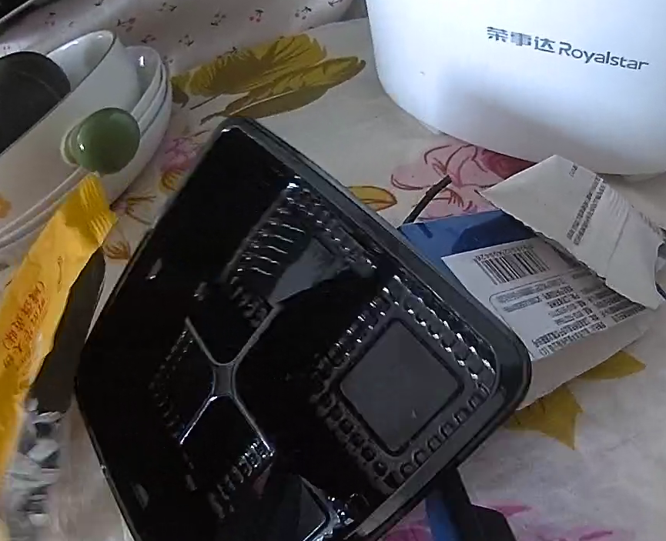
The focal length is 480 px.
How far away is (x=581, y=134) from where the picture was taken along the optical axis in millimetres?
183

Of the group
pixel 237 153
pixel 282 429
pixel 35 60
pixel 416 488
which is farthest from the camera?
pixel 35 60

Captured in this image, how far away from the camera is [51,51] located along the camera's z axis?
271mm

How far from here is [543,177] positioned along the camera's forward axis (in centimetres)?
14.7

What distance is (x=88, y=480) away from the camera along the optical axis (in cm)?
15.7

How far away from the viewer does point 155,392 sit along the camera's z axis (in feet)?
0.45

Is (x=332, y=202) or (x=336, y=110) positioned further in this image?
(x=336, y=110)

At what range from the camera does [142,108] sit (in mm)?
237

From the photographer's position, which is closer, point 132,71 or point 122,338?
point 122,338

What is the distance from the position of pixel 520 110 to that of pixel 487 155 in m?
0.04

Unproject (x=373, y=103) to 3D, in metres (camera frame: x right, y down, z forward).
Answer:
(0.023, -0.102, 0.276)

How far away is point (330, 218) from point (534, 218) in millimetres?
67

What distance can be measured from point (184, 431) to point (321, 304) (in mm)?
58

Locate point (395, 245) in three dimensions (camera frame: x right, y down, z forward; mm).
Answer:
(14, -6, 104)

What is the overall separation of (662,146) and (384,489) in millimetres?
200

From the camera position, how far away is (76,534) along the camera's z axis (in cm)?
14.4

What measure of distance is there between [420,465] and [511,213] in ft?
0.27

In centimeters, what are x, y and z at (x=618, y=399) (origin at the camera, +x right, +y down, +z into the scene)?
(10.0, 4.2, 13.9)

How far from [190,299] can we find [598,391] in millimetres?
139

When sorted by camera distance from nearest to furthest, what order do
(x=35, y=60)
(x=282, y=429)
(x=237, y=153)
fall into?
(x=282, y=429)
(x=237, y=153)
(x=35, y=60)

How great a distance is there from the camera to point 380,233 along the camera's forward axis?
0.350 feet

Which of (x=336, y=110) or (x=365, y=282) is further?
(x=336, y=110)

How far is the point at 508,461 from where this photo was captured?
0.441ft
